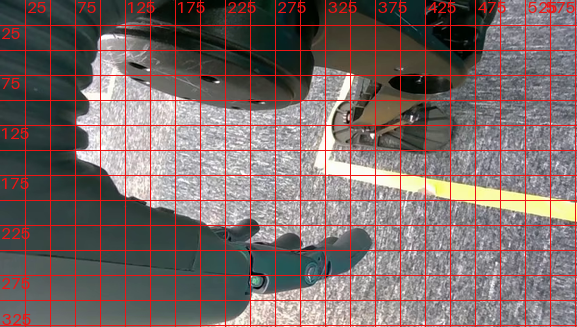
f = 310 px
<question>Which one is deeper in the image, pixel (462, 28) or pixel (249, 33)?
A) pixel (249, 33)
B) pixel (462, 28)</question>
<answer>B</answer>
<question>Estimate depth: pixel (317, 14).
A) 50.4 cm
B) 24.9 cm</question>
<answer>B</answer>
